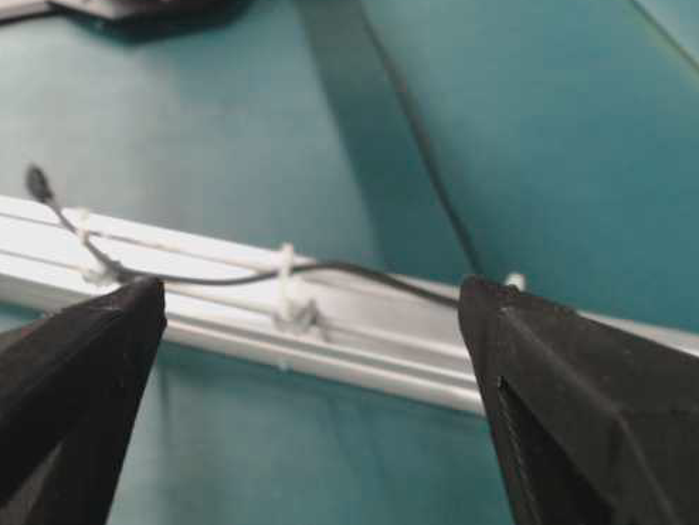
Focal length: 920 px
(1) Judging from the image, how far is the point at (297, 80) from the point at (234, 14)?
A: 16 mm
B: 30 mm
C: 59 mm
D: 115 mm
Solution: D
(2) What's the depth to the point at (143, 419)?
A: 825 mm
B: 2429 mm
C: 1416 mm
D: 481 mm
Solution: D
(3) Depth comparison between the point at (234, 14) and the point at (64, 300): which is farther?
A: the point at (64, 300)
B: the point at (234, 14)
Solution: B
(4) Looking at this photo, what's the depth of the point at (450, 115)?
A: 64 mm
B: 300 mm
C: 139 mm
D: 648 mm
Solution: D
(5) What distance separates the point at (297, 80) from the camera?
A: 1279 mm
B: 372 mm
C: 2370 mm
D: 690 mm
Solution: D
